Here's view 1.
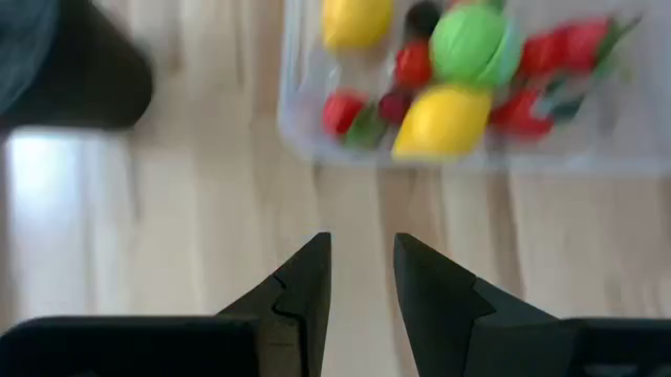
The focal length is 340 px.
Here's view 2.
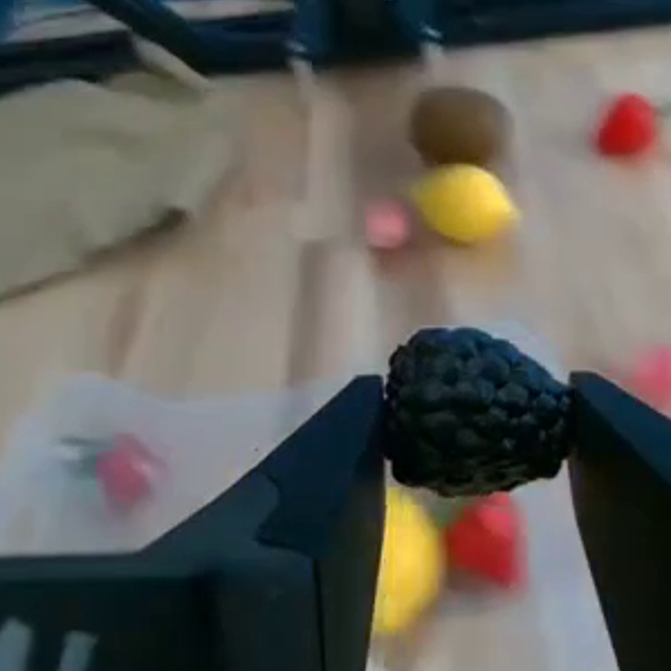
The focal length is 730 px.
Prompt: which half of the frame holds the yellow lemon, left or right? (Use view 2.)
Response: right

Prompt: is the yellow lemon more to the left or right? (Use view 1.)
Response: right

